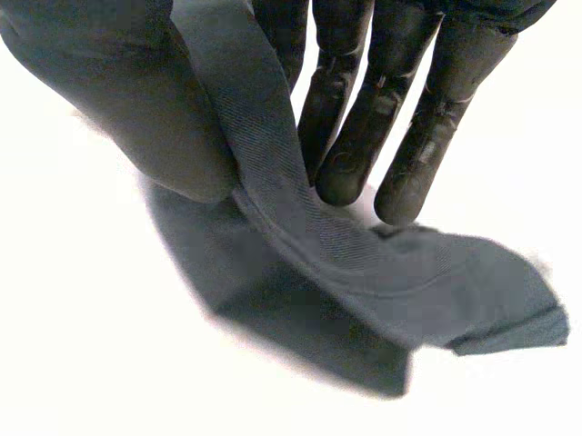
**What is the direct line distance between point <533, 376> and point <246, 384>? (in centimetres) No need to be exact.**
Approximately 29 centimetres.

**Looking at this photo, what's the depth of point <246, 384>? (in centimetres) No need to be exact.**
I'd say 19 centimetres.

**I want the depth gap: how far behind point <130, 228> is point <533, 376>? (in centimetres) No need to be exact.**
12 centimetres behind.

**For my depth test, please say which of point <121, 388> and point <162, 303> is the farther object.**
That would be point <162, 303>.

